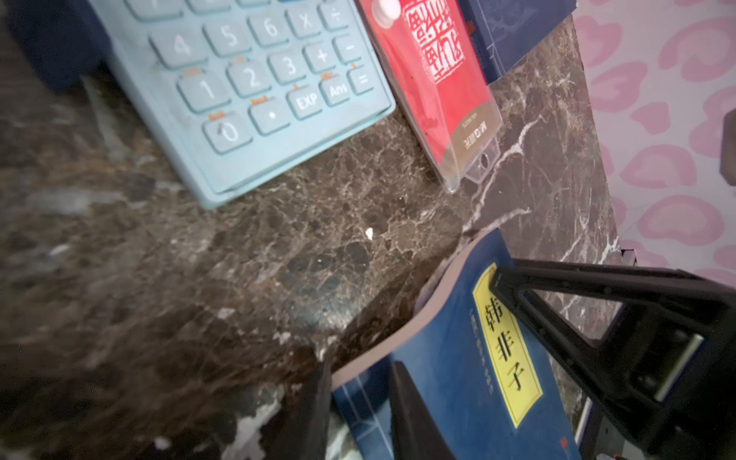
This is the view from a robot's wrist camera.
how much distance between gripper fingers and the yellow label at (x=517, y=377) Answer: around 4.4 inches
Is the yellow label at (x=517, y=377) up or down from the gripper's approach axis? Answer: down
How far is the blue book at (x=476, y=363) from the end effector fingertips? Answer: around 2.8 inches
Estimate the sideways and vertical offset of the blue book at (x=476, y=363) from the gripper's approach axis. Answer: 2.4 inches right / 1.0 inches down
